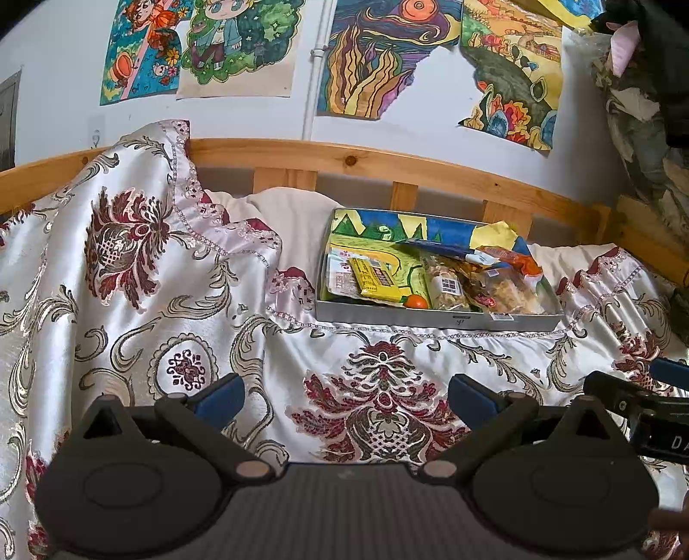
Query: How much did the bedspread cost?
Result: Can't tell from a photo.
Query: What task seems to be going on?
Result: The gripper seems to be approaching a bed, perhaps to handle the items in the box, but it isn't holding anything yet.
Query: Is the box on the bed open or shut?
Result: It is open, with its contents showing.
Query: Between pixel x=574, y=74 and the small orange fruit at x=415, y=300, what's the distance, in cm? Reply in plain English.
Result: The distance from pixel x=574, y=74 to the small orange fruit at x=415, y=300 is 68.9 cm.
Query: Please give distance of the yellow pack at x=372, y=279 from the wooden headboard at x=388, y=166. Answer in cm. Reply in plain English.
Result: Measured in 3D, the distance from the yellow pack at x=372, y=279 to the wooden headboard at x=388, y=166 is 25.8 cm.
